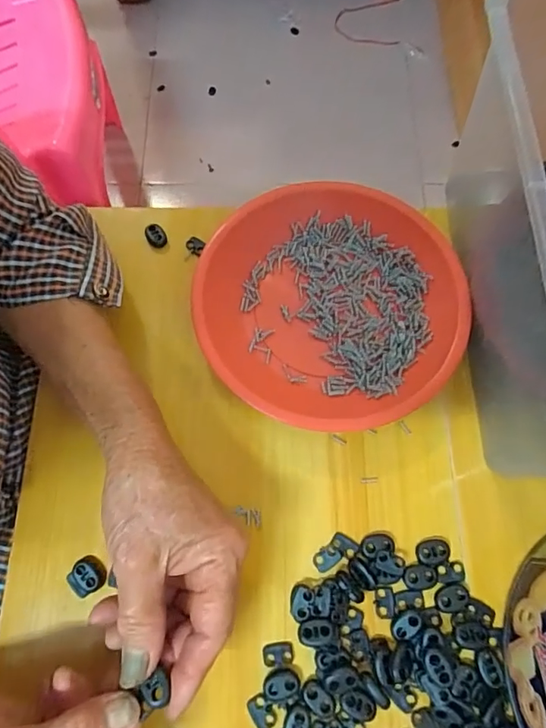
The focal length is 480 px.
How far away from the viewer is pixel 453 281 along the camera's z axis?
0.360 m

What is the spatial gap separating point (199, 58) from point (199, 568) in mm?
1198

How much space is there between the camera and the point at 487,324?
1.091 ft

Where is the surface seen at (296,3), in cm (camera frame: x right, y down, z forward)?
(5.4, -85.1, 113.6)

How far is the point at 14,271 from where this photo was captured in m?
0.297

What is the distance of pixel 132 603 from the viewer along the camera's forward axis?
235 mm

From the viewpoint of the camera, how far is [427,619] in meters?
0.300

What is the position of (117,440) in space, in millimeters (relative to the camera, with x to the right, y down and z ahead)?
(-87, 43, 264)

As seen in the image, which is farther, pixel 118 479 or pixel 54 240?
pixel 54 240

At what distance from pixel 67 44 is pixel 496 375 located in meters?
0.805

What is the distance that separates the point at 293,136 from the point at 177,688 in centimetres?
110.9

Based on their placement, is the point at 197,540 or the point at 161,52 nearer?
the point at 197,540

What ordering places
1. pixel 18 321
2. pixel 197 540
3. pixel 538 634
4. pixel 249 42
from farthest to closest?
pixel 249 42 → pixel 18 321 → pixel 538 634 → pixel 197 540

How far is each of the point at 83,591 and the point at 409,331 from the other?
0.938 ft

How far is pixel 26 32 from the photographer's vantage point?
720mm

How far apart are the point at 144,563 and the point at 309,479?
5.21 inches

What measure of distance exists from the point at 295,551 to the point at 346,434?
0.282ft

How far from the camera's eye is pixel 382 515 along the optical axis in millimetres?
324

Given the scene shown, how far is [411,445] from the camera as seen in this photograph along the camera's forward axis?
1.104 feet

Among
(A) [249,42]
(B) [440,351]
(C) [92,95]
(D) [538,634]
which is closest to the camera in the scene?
(D) [538,634]

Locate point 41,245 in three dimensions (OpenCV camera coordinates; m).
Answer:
(-0.150, -0.076, 0.303)

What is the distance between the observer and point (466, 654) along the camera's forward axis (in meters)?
0.293
